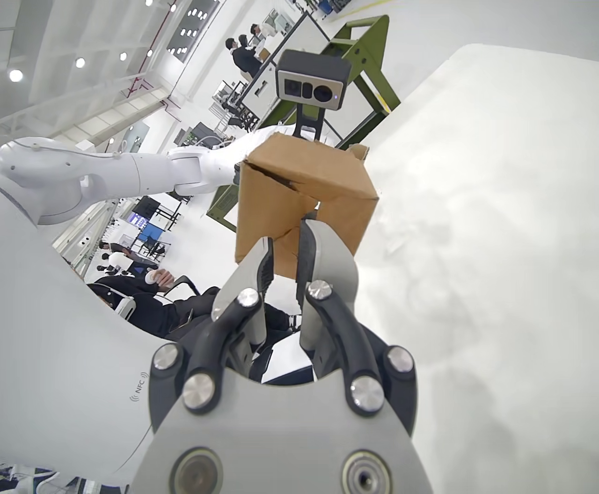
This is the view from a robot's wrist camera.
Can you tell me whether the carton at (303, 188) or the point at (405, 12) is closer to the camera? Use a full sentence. Comparing how far the carton at (303, 188) and the point at (405, 12) are from the camera, the nearer is the carton at (303, 188).
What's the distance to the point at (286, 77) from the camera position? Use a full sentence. In camera coordinates, the point at (286, 77) has a depth of 0.203m.
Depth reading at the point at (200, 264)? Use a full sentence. From where the picture was taken, the point at (200, 264) is about 2.909m away.
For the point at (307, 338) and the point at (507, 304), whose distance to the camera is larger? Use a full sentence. Between the point at (507, 304) and the point at (307, 338), the one that lies farther from the camera is the point at (507, 304).
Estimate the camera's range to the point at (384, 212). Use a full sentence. The scene depth at the point at (384, 212) is 0.427m.
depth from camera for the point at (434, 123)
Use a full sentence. The distance between the lens and the point at (434, 123) is 0.431m.
